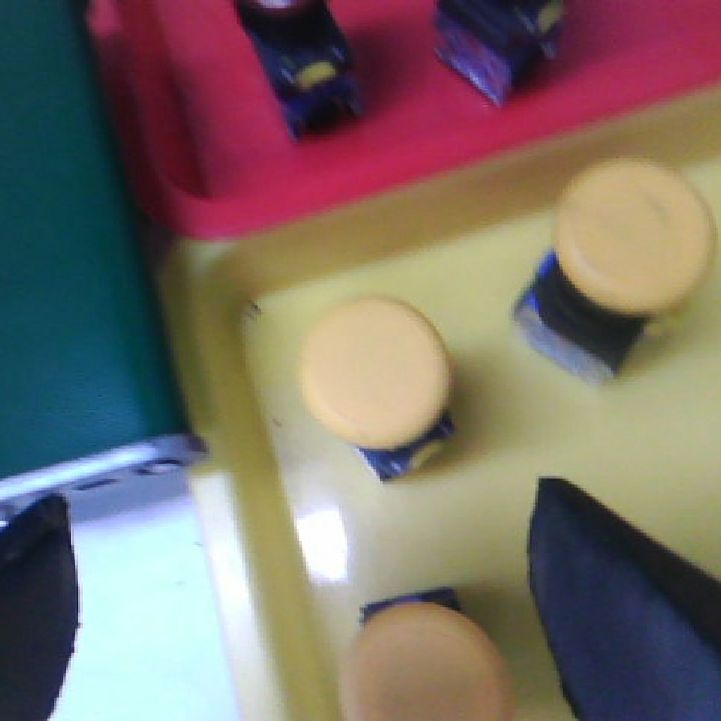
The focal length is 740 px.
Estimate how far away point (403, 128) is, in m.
0.281
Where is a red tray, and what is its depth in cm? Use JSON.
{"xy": [224, 171], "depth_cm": 28.6}
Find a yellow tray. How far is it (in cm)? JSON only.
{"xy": [675, 442], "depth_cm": 24.3}
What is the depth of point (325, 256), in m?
0.262
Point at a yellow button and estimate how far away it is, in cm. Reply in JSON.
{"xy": [634, 241], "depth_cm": 18.4}
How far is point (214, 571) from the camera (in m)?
0.225
